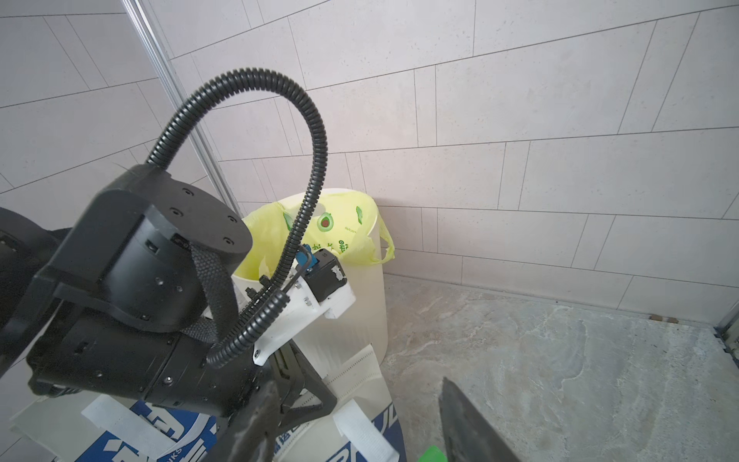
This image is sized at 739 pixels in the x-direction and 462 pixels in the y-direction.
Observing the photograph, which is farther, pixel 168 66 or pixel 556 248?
pixel 168 66

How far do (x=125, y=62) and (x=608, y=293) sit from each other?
3.907 feet

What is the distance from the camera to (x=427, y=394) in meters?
0.478

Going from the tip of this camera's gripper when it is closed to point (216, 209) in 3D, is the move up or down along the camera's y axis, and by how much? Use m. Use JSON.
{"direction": "up", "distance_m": 0.071}

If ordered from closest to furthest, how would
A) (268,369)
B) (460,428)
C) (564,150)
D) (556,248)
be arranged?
(460,428), (268,369), (564,150), (556,248)

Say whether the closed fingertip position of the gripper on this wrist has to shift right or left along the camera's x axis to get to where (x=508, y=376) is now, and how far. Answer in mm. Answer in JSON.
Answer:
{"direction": "right", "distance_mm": 275}

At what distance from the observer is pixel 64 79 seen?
532 millimetres

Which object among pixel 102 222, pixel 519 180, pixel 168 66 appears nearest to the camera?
pixel 102 222

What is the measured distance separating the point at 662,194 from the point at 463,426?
0.610 meters

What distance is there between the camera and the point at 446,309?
2.027 ft

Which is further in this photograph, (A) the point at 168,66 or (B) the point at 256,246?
(A) the point at 168,66

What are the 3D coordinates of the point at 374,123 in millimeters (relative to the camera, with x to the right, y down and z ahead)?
(33, -234, 535)

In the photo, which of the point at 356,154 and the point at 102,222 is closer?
the point at 102,222

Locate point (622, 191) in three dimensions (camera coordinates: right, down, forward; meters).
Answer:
(0.458, -0.087, 0.447)

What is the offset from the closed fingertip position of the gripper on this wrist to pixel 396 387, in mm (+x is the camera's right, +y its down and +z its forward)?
(74, 206, 405)

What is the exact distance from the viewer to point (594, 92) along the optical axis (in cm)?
39.3

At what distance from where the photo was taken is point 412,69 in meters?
0.459

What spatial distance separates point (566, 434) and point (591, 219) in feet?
1.147

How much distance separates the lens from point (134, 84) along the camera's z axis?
24.59 inches

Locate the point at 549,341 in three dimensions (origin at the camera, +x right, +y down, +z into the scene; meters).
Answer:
(0.376, 0.176, 0.508)

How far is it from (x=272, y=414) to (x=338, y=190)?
1.493ft

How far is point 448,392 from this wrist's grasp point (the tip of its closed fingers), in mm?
31

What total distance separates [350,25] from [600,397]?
2.364ft

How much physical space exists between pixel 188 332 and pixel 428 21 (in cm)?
51.0

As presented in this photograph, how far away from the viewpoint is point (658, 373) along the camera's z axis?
1.411 feet

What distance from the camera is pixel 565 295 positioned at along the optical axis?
0.587 metres

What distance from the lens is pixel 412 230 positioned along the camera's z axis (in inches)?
25.40
